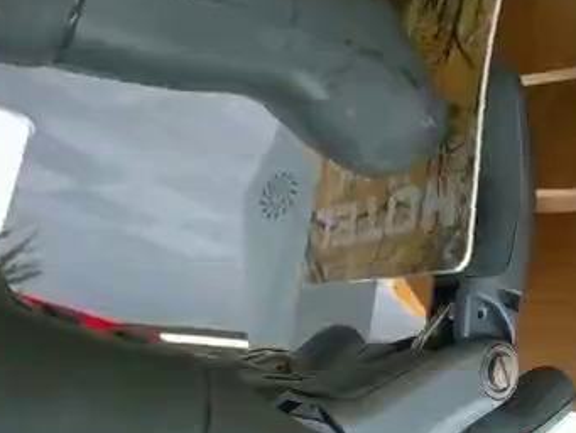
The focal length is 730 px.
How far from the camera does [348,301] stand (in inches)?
52.99

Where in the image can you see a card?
[411,183]

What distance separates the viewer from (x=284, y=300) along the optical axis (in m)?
1.26

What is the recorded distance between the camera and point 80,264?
3.67 m

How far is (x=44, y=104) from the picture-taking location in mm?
2798

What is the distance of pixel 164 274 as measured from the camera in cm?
365.6

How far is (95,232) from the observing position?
144.39 inches

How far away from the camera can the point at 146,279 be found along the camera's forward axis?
144.12 inches
